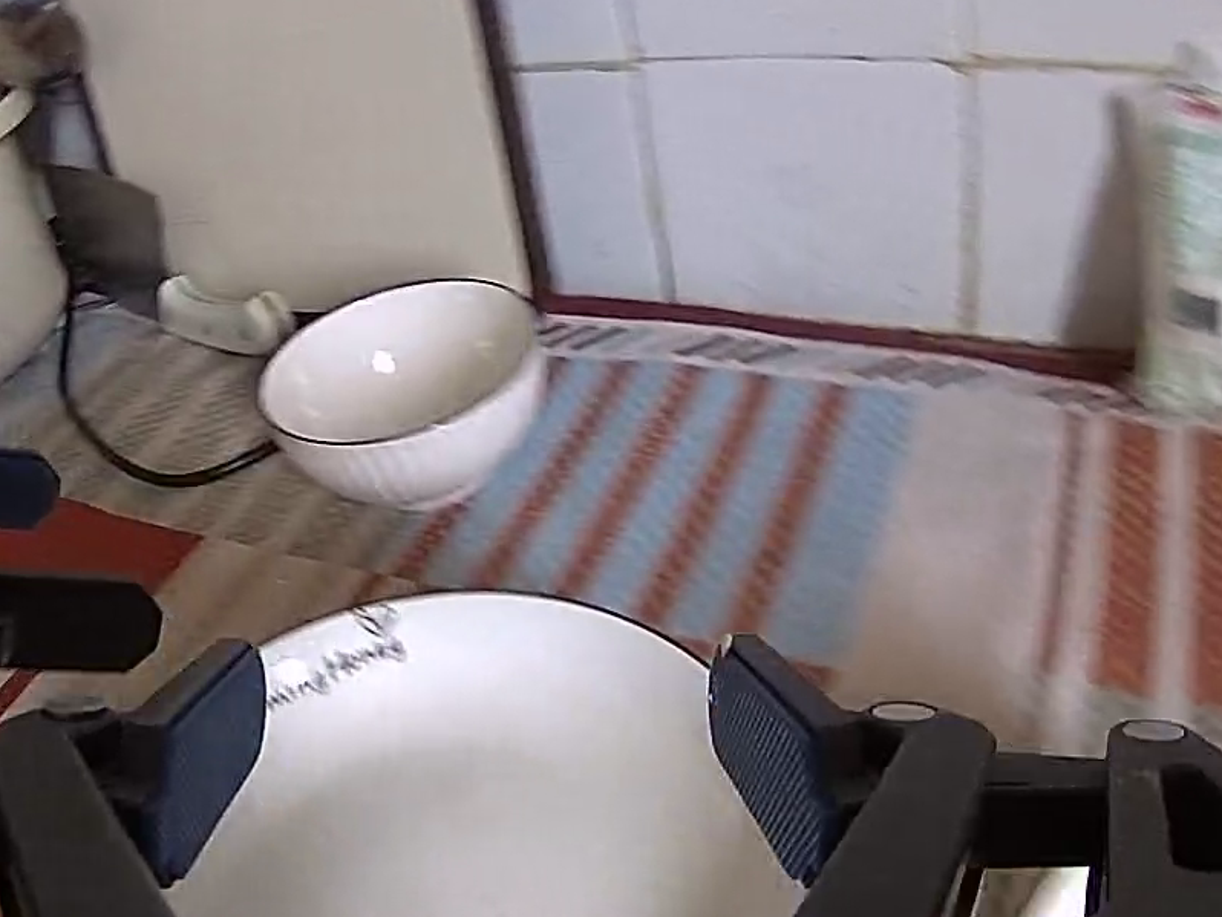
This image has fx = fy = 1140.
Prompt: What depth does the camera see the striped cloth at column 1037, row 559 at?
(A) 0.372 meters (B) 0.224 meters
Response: (A) 0.372 meters

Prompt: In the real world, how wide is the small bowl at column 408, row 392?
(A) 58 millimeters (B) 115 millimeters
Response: (B) 115 millimeters

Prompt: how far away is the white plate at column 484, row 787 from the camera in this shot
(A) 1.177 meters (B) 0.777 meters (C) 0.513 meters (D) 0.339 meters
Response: (D) 0.339 meters

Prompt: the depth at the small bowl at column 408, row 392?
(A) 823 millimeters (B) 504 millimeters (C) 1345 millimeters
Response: (B) 504 millimeters

